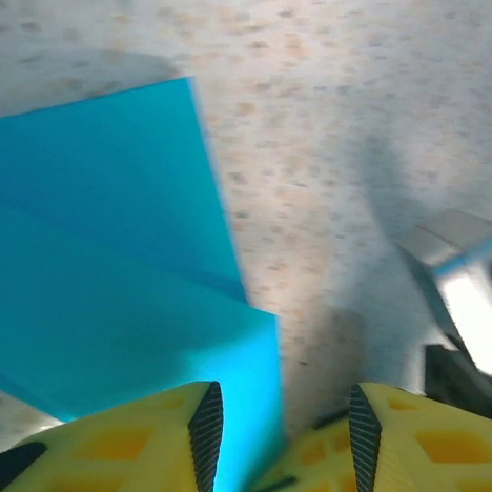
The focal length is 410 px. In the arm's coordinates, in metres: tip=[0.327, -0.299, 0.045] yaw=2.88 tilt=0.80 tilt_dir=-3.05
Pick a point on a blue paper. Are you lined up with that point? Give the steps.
Blue paper: pixel (113, 168)
Going straight down, the gripper lands at: (204, 352)
Gap right in the picture ≈ -0.021 m
Gap up in the picture ≈ 0.051 m
Picture right, in the arm's axes = (cos(yaw), sin(yaw)) = (cos(2.88), sin(2.88)) = (-0.966, 0.259)
Picture up, in the arm's axes = (-sin(yaw), cos(yaw)) = (-0.259, -0.966)
Move = gap right × picture right + gap up × picture up = -0.021 × (-0.966, 0.259) + 0.051 × (-0.259, -0.966) = (0.007, -0.055) m
Target = tip + move = (0.327, -0.299) + (0.007, -0.055) = (0.334, -0.354) m
Distance to move = √(0.007² + (-0.055)²) = 0.055 m
Lined up (within 0.02 m)? 0.055 ≥ 0.02, so no
